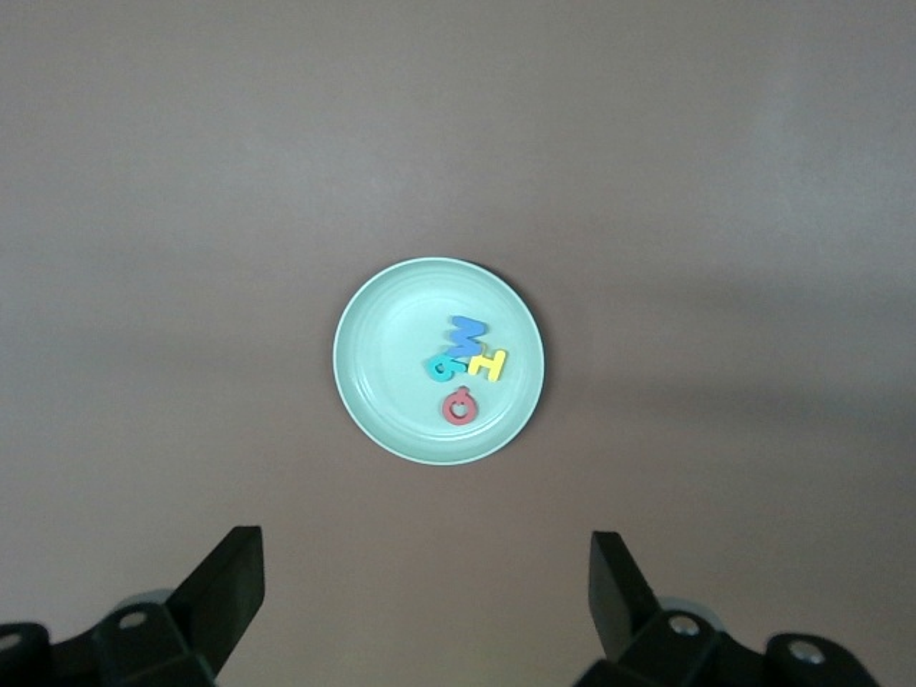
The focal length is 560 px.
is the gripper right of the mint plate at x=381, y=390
Yep.
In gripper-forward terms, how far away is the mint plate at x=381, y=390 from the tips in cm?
38.7 cm forward.
